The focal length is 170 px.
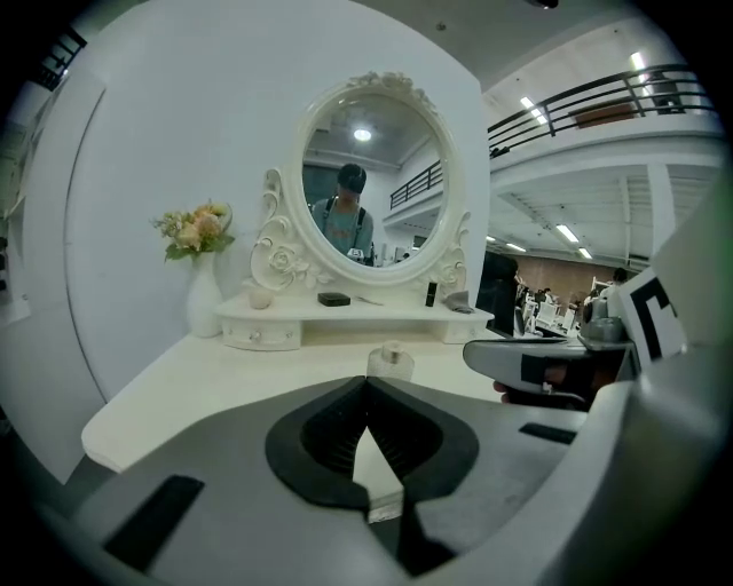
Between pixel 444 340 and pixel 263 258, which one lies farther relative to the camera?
pixel 444 340

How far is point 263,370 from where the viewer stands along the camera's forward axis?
0.908 ft

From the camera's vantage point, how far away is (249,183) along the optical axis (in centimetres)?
34.7

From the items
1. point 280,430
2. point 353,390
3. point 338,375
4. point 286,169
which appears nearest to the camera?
point 280,430

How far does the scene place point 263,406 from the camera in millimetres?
65

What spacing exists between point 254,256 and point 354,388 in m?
0.419

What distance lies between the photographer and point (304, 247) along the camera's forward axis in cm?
41.1

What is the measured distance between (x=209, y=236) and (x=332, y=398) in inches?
16.42

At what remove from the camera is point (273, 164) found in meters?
0.348

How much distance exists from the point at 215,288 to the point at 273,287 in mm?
142

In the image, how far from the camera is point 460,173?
47.5cm

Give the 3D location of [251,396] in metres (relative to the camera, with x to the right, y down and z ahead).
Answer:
(-0.176, 0.159, 0.214)

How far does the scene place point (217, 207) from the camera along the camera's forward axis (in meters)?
0.313

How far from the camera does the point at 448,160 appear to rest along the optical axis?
46.6 centimetres

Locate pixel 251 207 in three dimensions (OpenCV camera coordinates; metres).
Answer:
(-0.291, -0.218, 0.366)

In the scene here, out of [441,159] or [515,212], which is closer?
[441,159]

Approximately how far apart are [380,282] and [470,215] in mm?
382

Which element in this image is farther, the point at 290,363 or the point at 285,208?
the point at 285,208

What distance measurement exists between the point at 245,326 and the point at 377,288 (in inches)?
13.22

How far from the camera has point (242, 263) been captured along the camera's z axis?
399mm

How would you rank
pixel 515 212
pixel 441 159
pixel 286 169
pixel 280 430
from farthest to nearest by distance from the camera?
pixel 515 212
pixel 441 159
pixel 286 169
pixel 280 430

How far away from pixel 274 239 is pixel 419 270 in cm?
40.6

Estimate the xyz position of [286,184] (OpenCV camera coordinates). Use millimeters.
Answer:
(-192, -263, 358)
